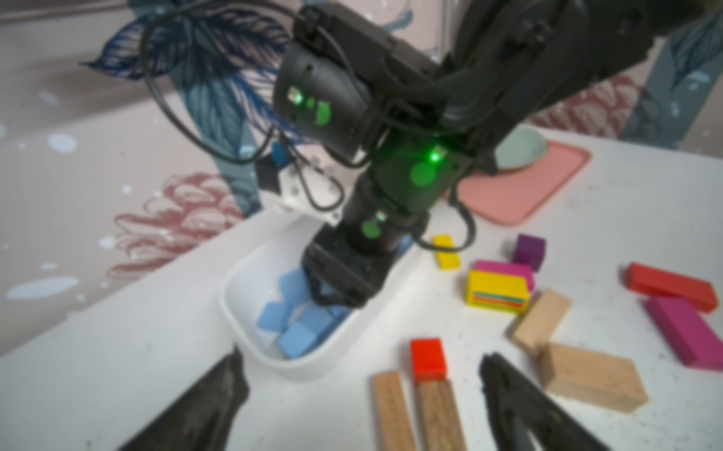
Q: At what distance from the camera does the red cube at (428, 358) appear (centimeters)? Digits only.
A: 23.3
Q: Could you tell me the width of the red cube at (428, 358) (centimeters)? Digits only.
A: 2.9
